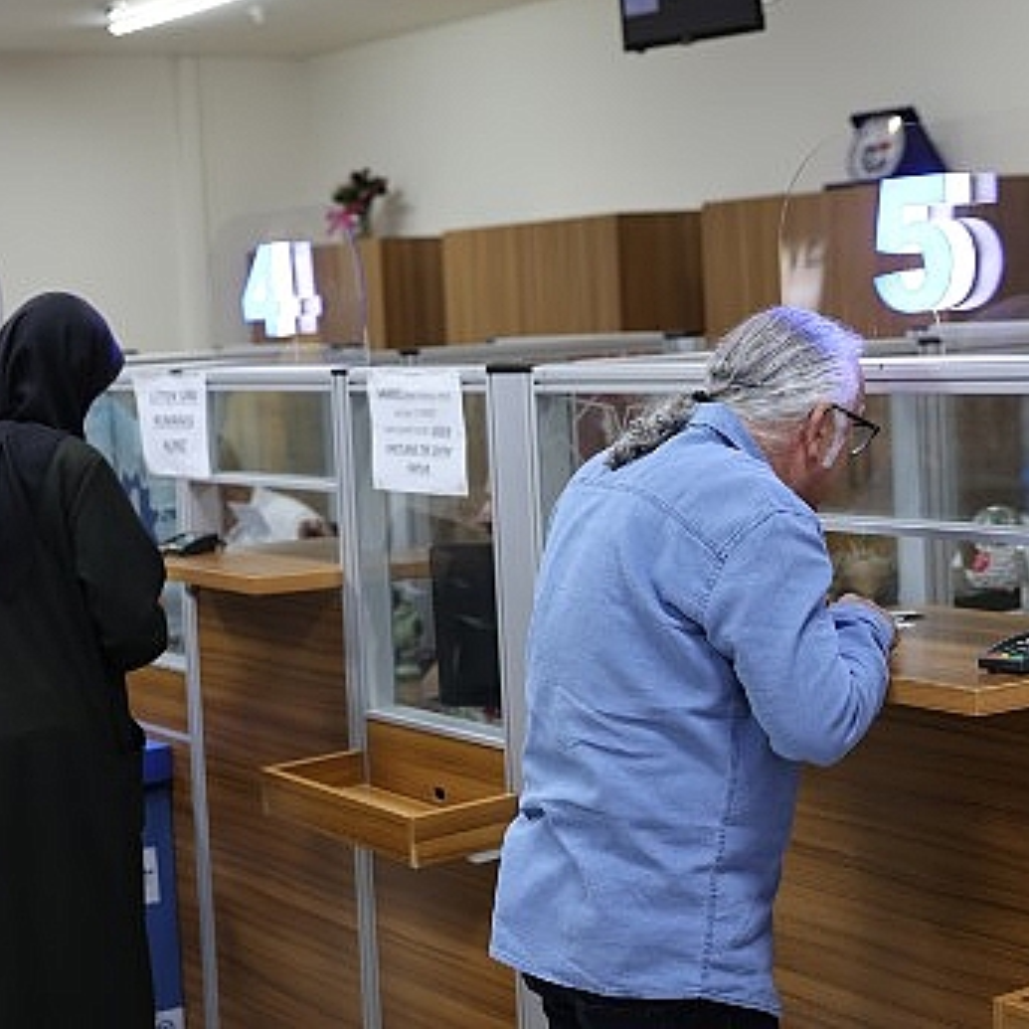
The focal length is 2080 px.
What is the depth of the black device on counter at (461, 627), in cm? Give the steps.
Endpoints: (460, 541), (469, 708)
Physical size ≈ 26.5 cm
Apparent size = √((469 - 460)² + (708 - 541)²) = 167 px
Distance = focal length × physical size / apparent size = 2080 × 26.5 / 167 = 330.1 cm
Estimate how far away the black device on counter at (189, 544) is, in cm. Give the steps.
Endpoints: (162, 548), (225, 544)
Physical size ≈ 11.4 cm
Apparent size = √((225 - 162)² + (548 - 544)²) = 63 px
Distance = focal length × physical size / apparent size = 2080 × 11.4 / 63 = 376.4 cm
